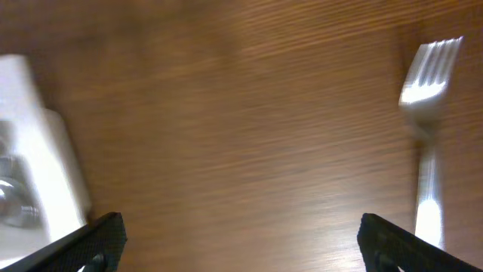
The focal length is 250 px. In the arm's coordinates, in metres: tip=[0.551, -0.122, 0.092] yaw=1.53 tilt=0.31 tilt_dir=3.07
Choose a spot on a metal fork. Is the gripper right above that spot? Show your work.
Metal fork: at (425, 89)
Where the gripper would land: (238, 165)
Error right in the image ≈ 0.139 m
Error up in the image ≈ 0.059 m
Image right, in the arm's axes = (cos(yaw), sin(yaw)) = (cos(1.53), sin(1.53)) = (0.041, 0.999)
Image up, in the arm's axes = (-sin(yaw), cos(yaw)) = (-0.999, 0.041)
Move = error right · image right + error up · image up = 0.139 · (0.041, 0.999) + 0.059 · (-0.999, 0.041) = (-0.053, 0.141) m
Target = tip + move = (0.551, -0.122) + (-0.053, 0.141) = (0.498, 0.019) m
Length of the move = √((-0.053)² + 0.141²) = 0.151 m
Lined up (within 0.02 m)? 0.151 ≥ 0.02, so no
